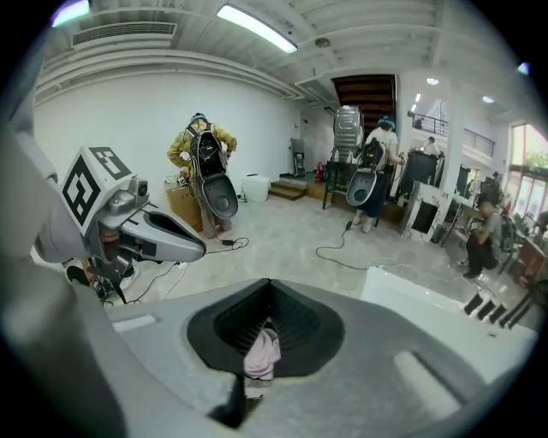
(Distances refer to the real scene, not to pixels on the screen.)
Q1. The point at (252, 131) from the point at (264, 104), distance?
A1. 0.76 metres

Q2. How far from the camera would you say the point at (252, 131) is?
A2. 2.47 metres

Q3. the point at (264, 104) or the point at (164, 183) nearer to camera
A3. the point at (164, 183)

